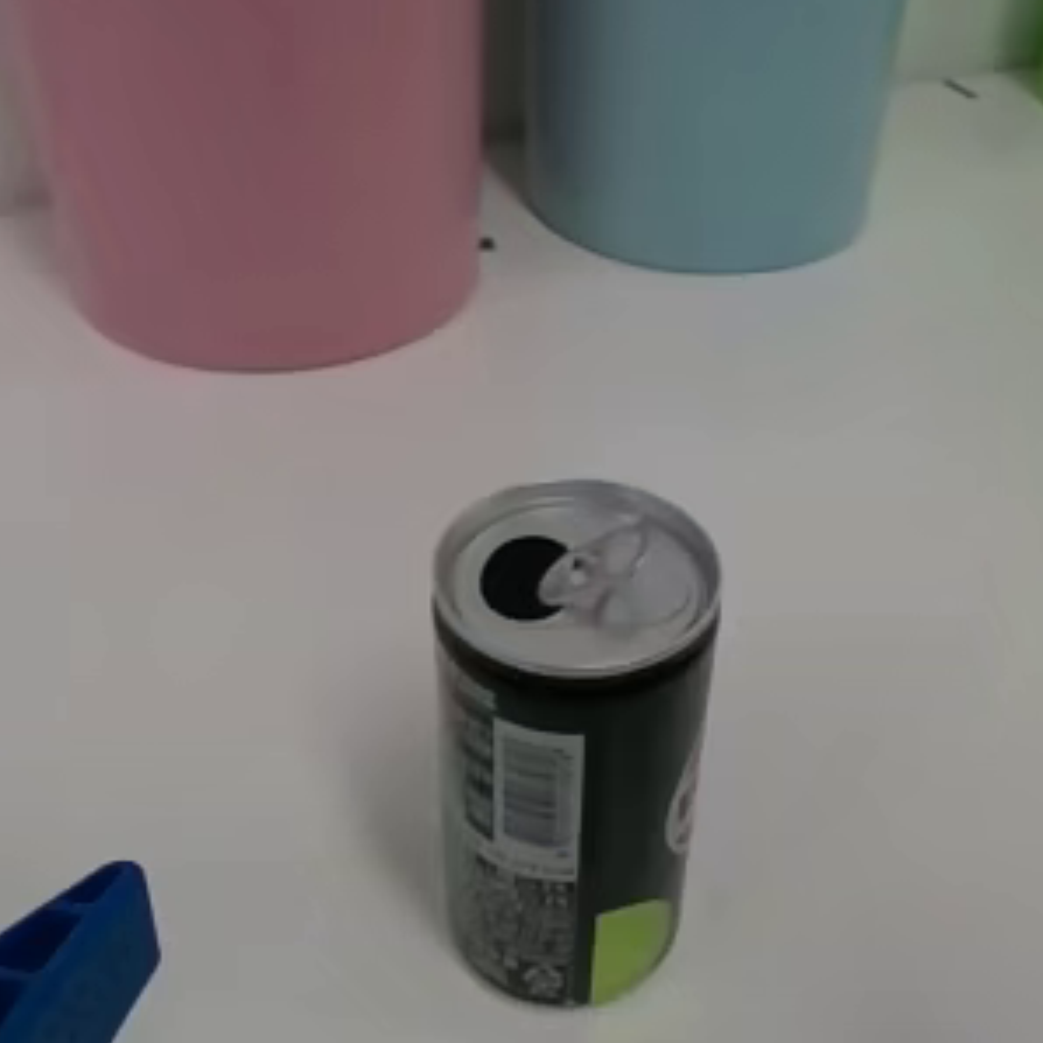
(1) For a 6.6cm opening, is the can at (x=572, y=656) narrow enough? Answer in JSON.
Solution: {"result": true}
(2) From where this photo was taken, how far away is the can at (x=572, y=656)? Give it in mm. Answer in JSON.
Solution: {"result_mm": 233}
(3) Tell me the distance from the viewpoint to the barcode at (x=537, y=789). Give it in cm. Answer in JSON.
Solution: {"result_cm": 24.8}
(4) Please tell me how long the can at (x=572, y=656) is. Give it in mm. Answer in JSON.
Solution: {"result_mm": 112}
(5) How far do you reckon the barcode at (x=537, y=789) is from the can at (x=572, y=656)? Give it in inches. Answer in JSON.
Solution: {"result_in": 1.2}
